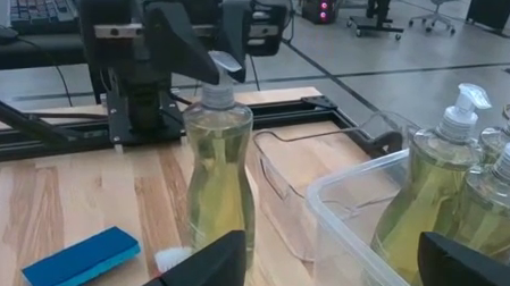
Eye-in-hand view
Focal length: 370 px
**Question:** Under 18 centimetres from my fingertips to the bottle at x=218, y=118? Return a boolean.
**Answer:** false

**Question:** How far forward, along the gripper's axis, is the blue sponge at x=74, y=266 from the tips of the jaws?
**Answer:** 9.6 inches

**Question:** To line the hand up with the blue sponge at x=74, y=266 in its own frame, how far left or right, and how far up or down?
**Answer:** 9.9 inches to the left and 6.6 inches down

